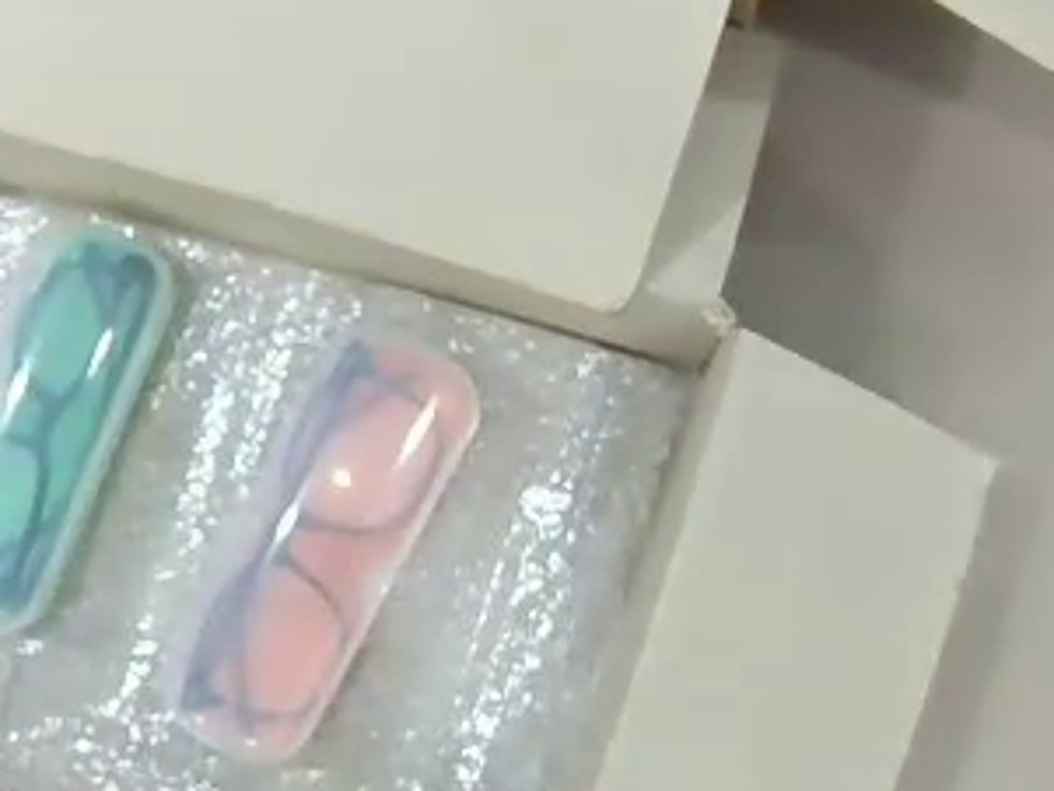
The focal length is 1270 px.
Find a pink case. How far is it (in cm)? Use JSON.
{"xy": [334, 537], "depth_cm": 47.5}
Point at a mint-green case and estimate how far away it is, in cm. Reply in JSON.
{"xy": [47, 425], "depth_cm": 49.0}
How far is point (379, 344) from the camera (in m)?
0.472
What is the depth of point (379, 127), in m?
0.399
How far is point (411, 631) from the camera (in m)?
0.470
